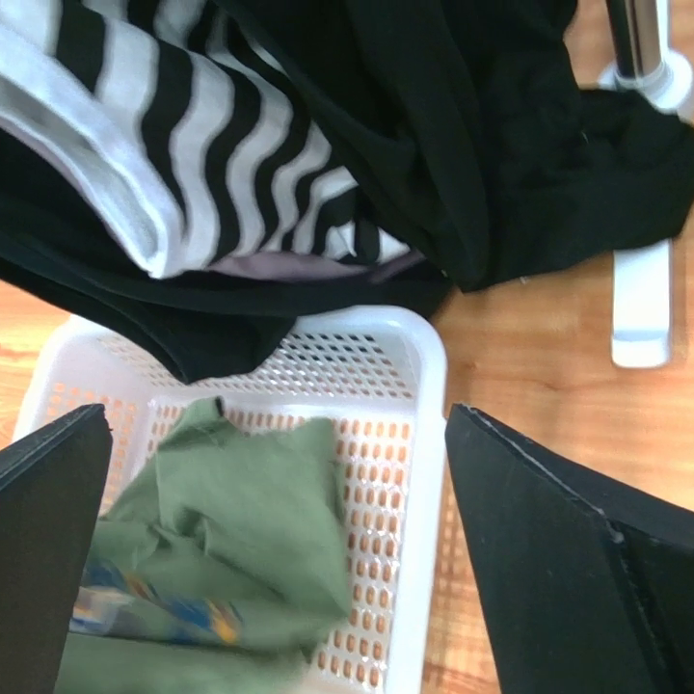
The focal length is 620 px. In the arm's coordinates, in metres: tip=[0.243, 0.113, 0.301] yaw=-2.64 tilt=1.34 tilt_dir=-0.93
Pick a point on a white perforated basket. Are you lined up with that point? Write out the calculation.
White perforated basket: at (352, 372)
Spot straight below the gripper: (529, 538)
Gap right in the picture ≈ -0.089 m
Gap up in the picture ≈ 0.109 m
Picture right, in the arm's axes = (cos(yaw), sin(yaw)) = (cos(-2.64), sin(-2.64)) = (-0.877, -0.481)
Picture up, in the arm's axes = (-sin(yaw), cos(yaw)) = (0.481, -0.877)
Move = gap right · picture right + gap up · picture up = -0.089 · (-0.877, -0.481) + 0.109 · (0.481, -0.877) = (0.130, -0.053) m
Target = tip + move = (0.243, 0.113) + (0.130, -0.053) = (0.373, 0.060) m
Distance to move = √(0.130² + (-0.053)²) = 0.140 m
Lined up (within 0.02 m)? 0.140 ≥ 0.02, so no
